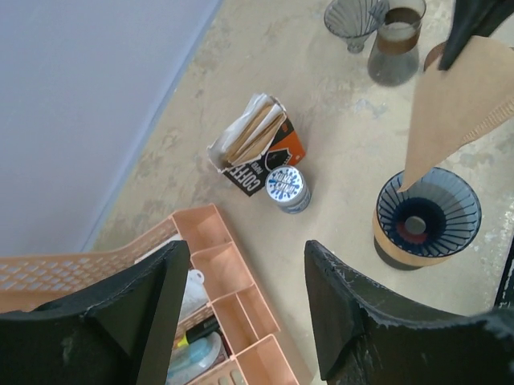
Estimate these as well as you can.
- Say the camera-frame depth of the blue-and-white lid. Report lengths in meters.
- 0.500 metres
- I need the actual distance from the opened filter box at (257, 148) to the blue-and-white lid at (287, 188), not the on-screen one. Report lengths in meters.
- 0.080 metres
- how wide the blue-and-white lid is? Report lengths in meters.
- 0.059 metres
